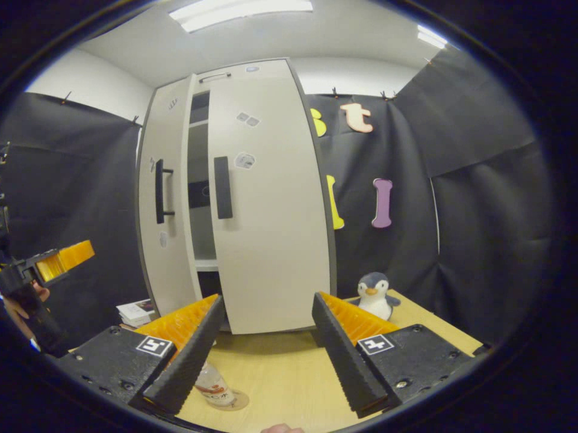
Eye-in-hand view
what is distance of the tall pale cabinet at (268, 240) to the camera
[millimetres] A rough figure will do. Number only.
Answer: 406
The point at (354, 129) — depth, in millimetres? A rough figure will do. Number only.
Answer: 970
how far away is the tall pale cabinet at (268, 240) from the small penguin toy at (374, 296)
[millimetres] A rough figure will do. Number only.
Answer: 437
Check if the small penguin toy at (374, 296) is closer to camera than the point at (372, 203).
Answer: yep
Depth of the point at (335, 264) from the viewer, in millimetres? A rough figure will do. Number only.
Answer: 428
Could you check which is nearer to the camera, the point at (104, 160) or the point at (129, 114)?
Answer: point at (104, 160)
